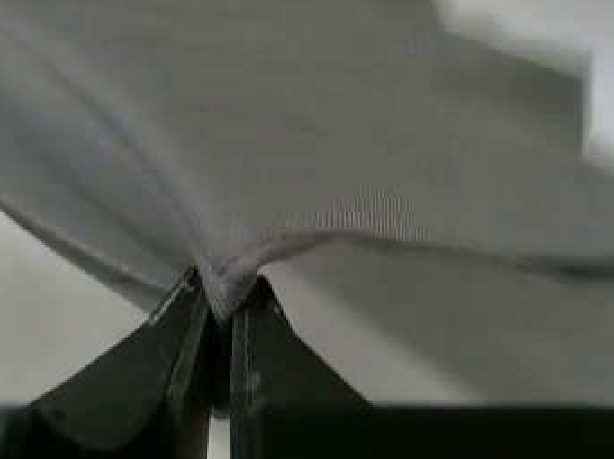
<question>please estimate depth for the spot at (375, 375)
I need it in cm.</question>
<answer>About 50.8 cm</answer>
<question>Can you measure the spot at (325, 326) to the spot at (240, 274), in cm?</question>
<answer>About 41.3 cm</answer>
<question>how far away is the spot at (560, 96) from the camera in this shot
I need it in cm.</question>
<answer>About 54.1 cm</answer>
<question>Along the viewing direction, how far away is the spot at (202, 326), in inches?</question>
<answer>About 4.4 in</answer>
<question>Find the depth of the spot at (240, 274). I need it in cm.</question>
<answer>About 12.8 cm</answer>
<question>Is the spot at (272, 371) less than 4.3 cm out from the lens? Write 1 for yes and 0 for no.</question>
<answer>0</answer>
